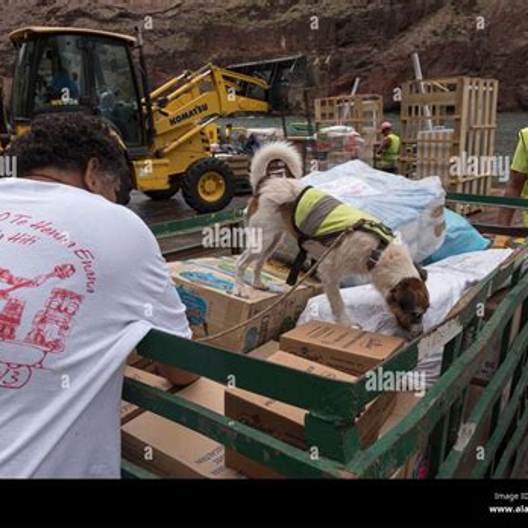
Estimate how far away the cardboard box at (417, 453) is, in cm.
192.2
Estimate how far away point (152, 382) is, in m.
1.884
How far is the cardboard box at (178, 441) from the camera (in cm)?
166.2
